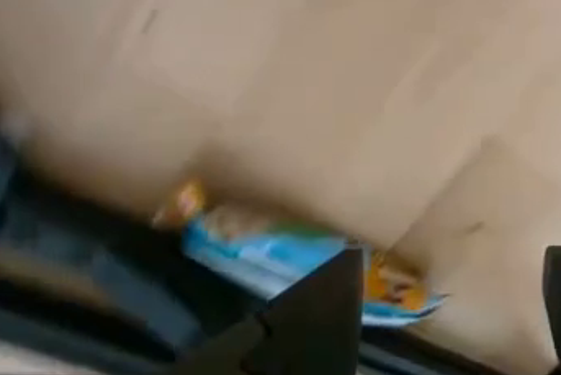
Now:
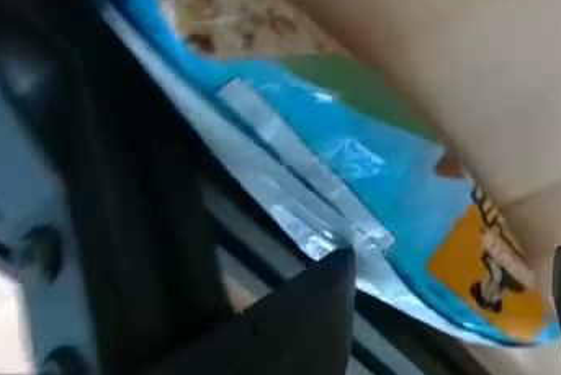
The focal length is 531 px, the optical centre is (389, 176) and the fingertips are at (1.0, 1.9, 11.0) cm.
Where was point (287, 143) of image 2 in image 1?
[277, 266]
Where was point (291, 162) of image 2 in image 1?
[283, 274]
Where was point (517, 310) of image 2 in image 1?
[411, 297]
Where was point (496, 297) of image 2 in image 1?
[397, 295]
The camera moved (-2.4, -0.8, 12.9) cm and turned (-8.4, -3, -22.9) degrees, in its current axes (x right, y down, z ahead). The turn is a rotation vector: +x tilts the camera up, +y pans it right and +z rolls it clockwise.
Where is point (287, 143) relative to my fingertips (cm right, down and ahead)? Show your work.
In image 1: (277, 266)
Lens distortion: small
Without the rotation = (277, 266) rotated by (8.4, 3, 22.9) degrees = (295, 145)
Shift in x = 295 - 287 = 8 px, too small to triangulate
Depth by eye ~ 9.2 cm
Right of the camera = (x - centre x) * depth / focal length = (287 - 389) * 9.2 / 531 = -1.8 cm
Down from the camera = (y - centre y) * depth / focal length = (143 - 176) * 9.2 / 531 = -0.6 cm
From the fingertips = (right, down, depth) - fingertips = (-1.8, -0.6, 9.2) - (1.0, 1.9, 11.0) = (-2.8, -2.5, -1.8) cm
Is that point where the fingertips would close? no
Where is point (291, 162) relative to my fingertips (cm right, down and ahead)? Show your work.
In image 1: (283, 274)
Lens distortion: small, but the parallax is too slight for a reliable depth
Depth by eye ~ 9.3 cm
Right of the camera = (x - centre x) * depth / focal length = (291 - 389) * 9.3 / 531 = -1.7 cm
Down from the camera = (y - centre y) * depth / focal length = (162 - 176) * 9.3 / 531 = -0.2 cm
From the fingertips = (right, down, depth) - fingertips = (-1.7, -0.2, 9.3) - (1.0, 1.9, 11.0) = (-2.7, -2.1, -1.7) cm
Is that point where the fingertips would close? no
